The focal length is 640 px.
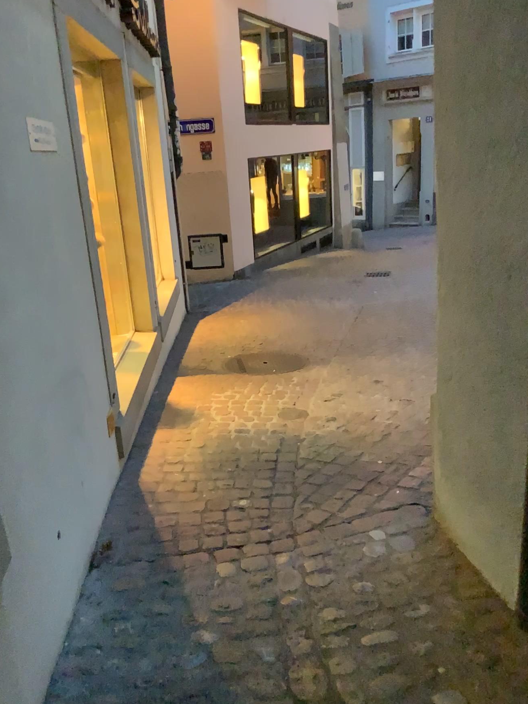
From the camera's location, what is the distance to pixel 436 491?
2.54 m

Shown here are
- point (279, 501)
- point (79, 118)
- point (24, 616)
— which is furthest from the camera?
point (79, 118)

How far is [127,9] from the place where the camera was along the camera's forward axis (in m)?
4.63

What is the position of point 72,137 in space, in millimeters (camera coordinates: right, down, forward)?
(-836, -941, 2791)

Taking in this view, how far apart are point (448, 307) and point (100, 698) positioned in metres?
1.63

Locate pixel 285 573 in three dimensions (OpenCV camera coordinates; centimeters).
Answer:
(8, 81, 235)

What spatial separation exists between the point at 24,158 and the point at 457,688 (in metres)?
2.01

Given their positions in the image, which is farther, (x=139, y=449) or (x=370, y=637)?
(x=139, y=449)

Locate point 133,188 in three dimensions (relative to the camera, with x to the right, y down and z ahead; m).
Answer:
(-0.95, -1.20, 4.68)

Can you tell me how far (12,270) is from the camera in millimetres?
1795

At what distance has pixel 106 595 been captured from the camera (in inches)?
88.4

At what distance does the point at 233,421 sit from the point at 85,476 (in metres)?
1.51

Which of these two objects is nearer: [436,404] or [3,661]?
[3,661]

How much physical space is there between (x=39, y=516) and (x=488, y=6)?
1896 mm

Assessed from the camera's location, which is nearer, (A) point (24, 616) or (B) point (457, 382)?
(A) point (24, 616)

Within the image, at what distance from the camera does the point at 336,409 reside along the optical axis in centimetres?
399

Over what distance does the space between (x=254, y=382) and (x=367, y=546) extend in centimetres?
232

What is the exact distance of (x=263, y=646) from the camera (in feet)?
6.49

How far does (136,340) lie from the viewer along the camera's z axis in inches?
186

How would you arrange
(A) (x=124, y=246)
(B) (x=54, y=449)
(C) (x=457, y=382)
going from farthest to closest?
(A) (x=124, y=246) → (C) (x=457, y=382) → (B) (x=54, y=449)

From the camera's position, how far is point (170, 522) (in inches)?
109

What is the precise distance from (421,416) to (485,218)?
194cm

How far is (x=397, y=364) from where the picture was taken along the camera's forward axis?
4.76 meters
